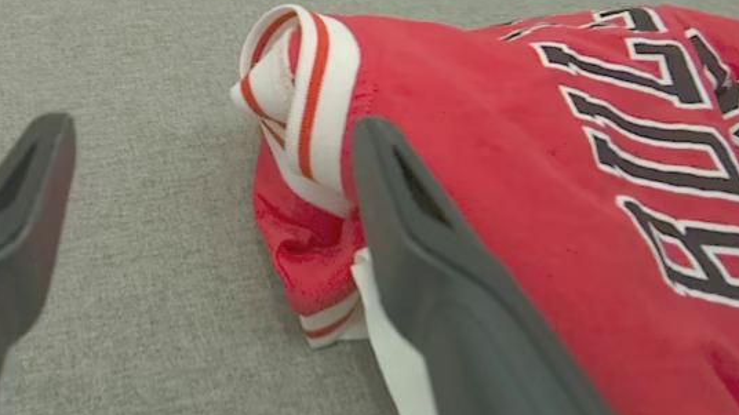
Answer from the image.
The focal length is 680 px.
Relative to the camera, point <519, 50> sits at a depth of 8.5 inches.
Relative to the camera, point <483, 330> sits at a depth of 3.0 inches.
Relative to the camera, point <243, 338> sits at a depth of 7.7 inches.
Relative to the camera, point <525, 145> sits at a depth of 7.3 inches.
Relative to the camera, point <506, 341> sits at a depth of 3.0 inches.
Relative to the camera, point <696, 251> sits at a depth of 8.3 inches.
